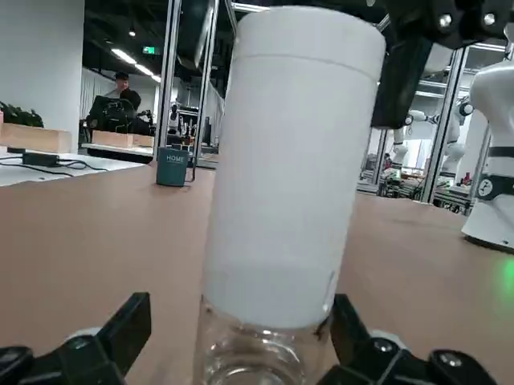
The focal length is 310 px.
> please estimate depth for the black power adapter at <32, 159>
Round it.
36 inches
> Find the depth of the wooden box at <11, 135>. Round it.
48 inches
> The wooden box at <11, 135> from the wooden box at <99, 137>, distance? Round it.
39 inches
